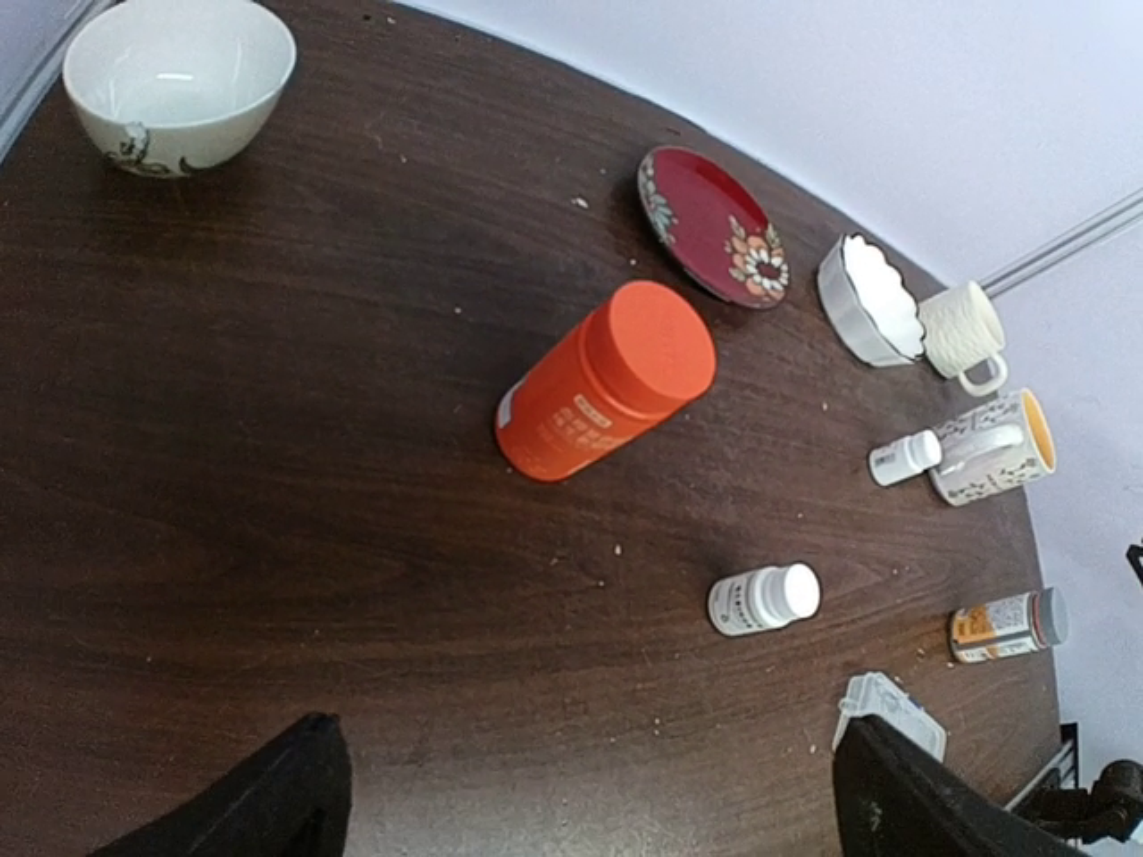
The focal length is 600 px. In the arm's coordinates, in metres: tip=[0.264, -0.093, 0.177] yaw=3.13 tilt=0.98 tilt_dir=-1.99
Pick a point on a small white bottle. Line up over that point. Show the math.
Small white bottle: at (763, 599)
Where the gripper would land: (386, 722)
Offset right in the image ≈ 0.178 m
Offset up in the image ≈ 0.065 m
Image right, in the arm's axes = (cos(yaw), sin(yaw)) = (cos(3.13), sin(3.13)) = (-1.000, 0.012)
Image up, in the arm's axes = (-sin(yaw), cos(yaw)) = (-0.012, -1.000)
Move = offset right × image right + offset up × image up = 0.178 × (-1.000, 0.012) + 0.065 × (-0.012, -1.000) = (-0.179, -0.063) m
Goal = tip + move = (0.264, -0.093) + (-0.179, -0.063) = (0.085, -0.156) m
Length of the move = √((-0.179)² + (-0.063)²) = 0.190 m
Lined up before moving (within 0.02 m)? 0.190 ≥ 0.02, so no
